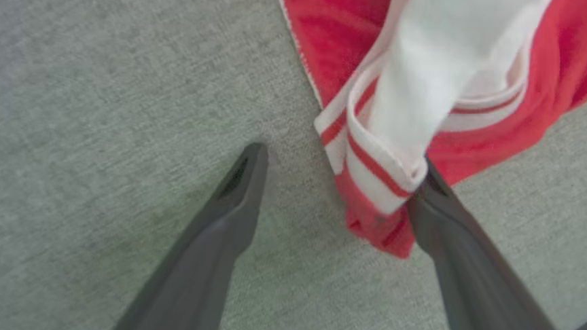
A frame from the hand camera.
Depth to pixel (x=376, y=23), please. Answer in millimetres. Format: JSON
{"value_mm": 92}
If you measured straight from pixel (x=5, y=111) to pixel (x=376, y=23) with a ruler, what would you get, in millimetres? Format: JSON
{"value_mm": 108}
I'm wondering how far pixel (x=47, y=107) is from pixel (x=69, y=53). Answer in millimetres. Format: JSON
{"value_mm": 17}
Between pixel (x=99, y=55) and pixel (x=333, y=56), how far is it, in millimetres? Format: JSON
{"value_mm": 65}
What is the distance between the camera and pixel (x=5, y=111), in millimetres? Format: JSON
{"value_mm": 94}
